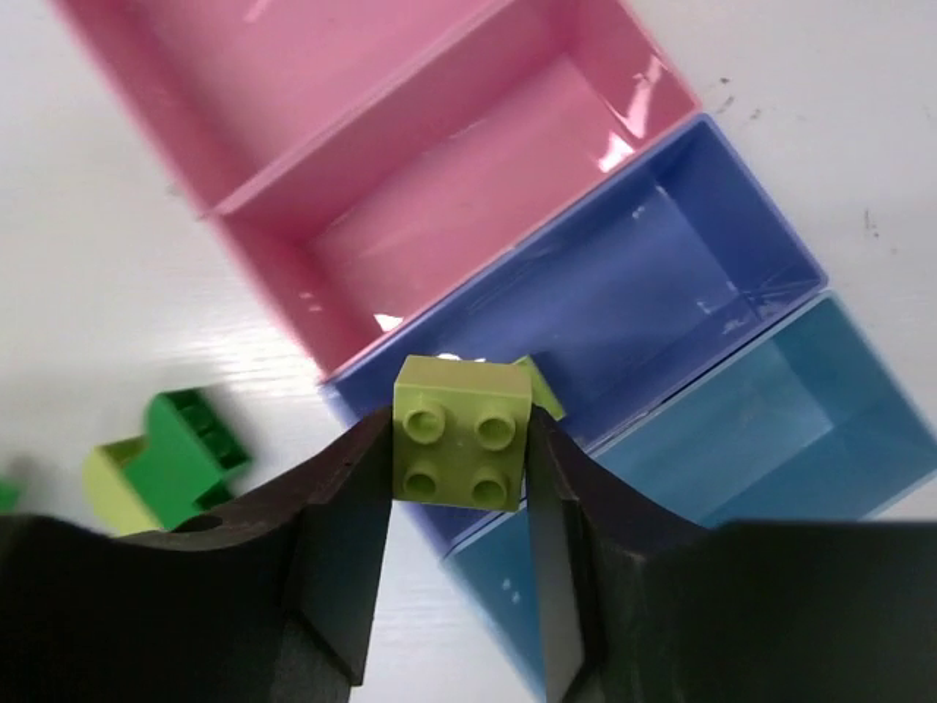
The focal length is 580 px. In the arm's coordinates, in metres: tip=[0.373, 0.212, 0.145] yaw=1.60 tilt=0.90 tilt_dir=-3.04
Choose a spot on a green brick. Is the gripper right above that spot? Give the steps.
Green brick: pixel (460, 410)
Where the gripper would land: (458, 421)
Error right in the image ≈ 0.003 m
Error up in the image ≈ 0.005 m
Image right, in the arm's axes = (cos(yaw), sin(yaw)) = (cos(1.60), sin(1.60)) = (-0.029, 1.000)
Image up, in the arm's axes = (-sin(yaw), cos(yaw)) = (-1.000, -0.029)
Move = error right × image right + error up × image up = 0.003 × (-0.029, 1.000) + 0.005 × (-1.000, -0.029) = (-0.005, 0.003) m
Goal = tip + move = (0.373, 0.212) + (-0.005, 0.003) = (0.368, 0.215) m
Length of the move = √((-0.005)² + 0.003²) = 0.006 m
Lined up (within 0.02 m)? 0.006 < 0.02, so yes
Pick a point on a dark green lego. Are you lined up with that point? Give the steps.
Dark green lego: pixel (186, 465)
Where the gripper would land: (458, 421)
Error right in the image ≈ -0.133 m
Error up in the image ≈ -0.029 m
Image right, in the arm's axes = (cos(yaw), sin(yaw)) = (cos(1.60), sin(1.60)) = (-0.029, 1.000)
Image up, in the arm's axes = (-sin(yaw), cos(yaw)) = (-1.000, -0.029)
Move = error right × image right + error up × image up = -0.133 × (-0.029, 1.000) + (-0.029) × (-1.000, -0.029) = (0.033, -0.132) m
Goal = tip + move = (0.373, 0.212) + (0.033, -0.132) = (0.406, 0.080) m
Length of the move = √(0.033² + (-0.132)²) = 0.136 m
Lined up (within 0.02 m)? 0.136 ≥ 0.02, so no
